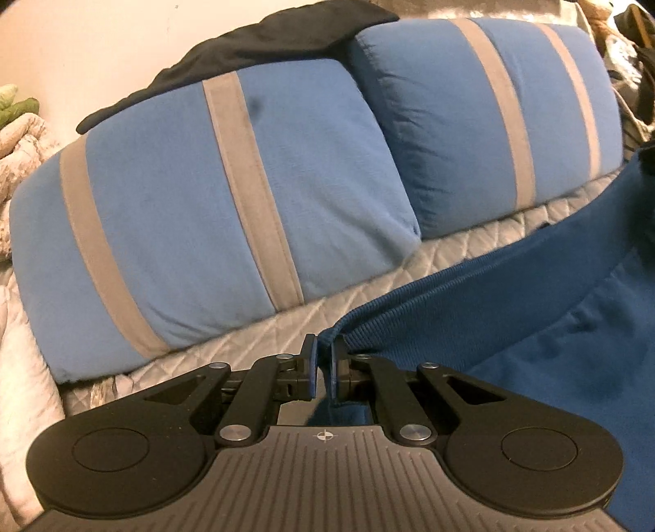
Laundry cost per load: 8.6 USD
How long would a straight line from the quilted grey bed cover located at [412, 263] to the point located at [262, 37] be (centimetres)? Approx. 39.7 cm.
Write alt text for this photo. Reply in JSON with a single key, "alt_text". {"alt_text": "A robot gripper holding the edge of a dark blue cloth over a quilted bed cover, with two striped blue pillows behind it."}
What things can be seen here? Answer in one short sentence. There are two blue pillows with beige stripes, a dark blue cloth, a black cloth, a pale quilted cover and a black and grey gripper.
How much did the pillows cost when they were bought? Can't tell from the photo.
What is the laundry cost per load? 8.6 USD
